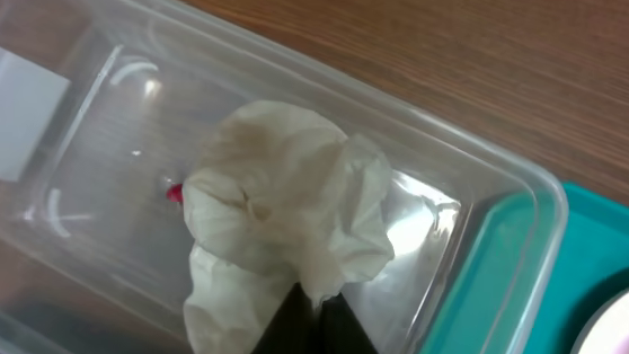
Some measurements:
In three-dimensional space, how far apart are point (2, 72) and point (457, 301) (m)? A rough figure will do. roughly 0.32 m
what is distance of point (2, 72) to the camera
Use m. A rough figure will do. roughly 0.22 m
Checking: how far is point (457, 301) from my camera right now (m)? A rough figure will do. roughly 0.25 m
